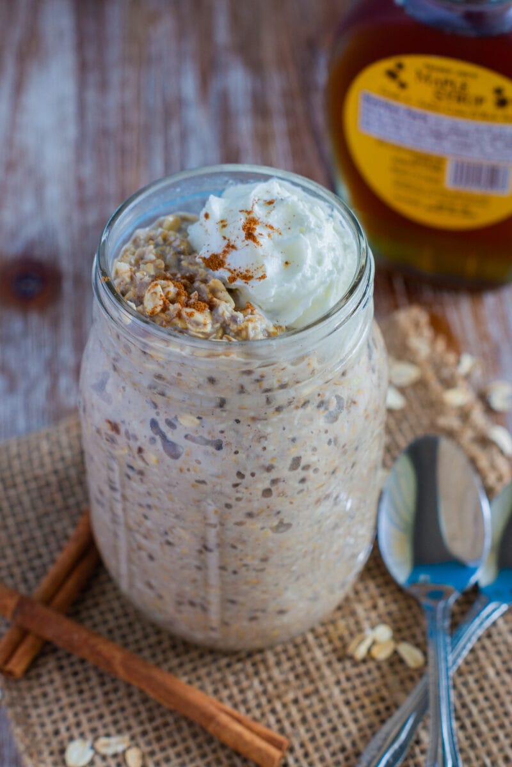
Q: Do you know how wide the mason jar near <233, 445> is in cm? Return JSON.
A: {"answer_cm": 7.9}
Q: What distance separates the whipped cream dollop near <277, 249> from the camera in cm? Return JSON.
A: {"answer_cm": 36.7}
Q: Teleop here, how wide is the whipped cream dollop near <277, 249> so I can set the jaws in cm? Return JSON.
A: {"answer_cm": 4.2}
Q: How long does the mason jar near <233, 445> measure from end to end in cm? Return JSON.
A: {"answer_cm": 12.8}
